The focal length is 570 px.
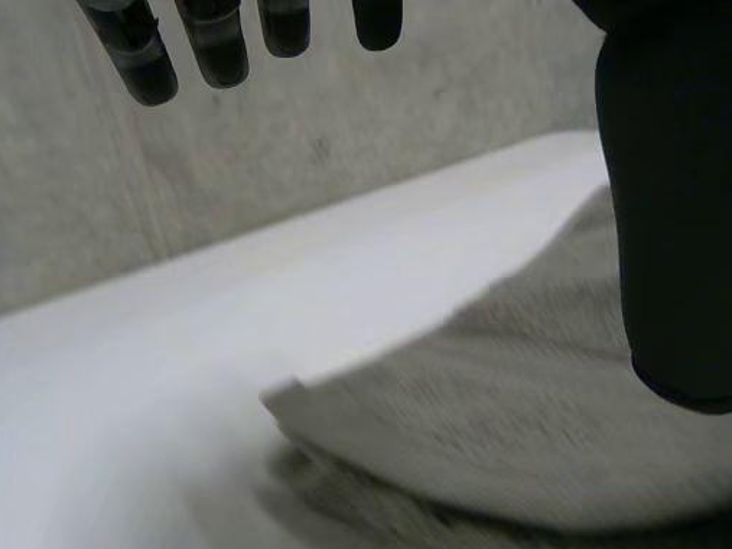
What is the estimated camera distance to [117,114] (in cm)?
56.2

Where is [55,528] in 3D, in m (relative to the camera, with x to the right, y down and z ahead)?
(-0.159, 0.130, 0.301)

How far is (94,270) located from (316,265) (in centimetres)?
22.5

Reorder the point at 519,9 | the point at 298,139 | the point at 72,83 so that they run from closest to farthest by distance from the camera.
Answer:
the point at 72,83 < the point at 298,139 < the point at 519,9

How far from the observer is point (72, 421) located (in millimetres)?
380

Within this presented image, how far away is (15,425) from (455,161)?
620mm

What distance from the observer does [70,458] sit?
34.7 centimetres

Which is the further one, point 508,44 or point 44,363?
point 508,44

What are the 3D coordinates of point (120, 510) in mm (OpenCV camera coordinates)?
(-127, 123, 304)

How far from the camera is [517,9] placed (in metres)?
0.83

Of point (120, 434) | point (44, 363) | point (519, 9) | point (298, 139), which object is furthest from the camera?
point (519, 9)

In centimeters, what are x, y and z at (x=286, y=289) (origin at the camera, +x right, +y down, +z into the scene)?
(-7.0, 1.3, 50.8)

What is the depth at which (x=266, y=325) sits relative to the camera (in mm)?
456

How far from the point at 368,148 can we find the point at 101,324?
0.39m

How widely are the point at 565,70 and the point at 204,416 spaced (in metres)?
0.82

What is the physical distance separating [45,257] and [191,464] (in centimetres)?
32.9

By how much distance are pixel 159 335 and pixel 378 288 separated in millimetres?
181

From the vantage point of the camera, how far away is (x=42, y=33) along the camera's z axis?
0.52 meters

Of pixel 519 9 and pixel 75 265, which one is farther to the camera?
pixel 519 9

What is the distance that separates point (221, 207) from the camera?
2.092 ft

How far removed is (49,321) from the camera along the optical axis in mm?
519

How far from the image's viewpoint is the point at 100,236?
0.58 meters
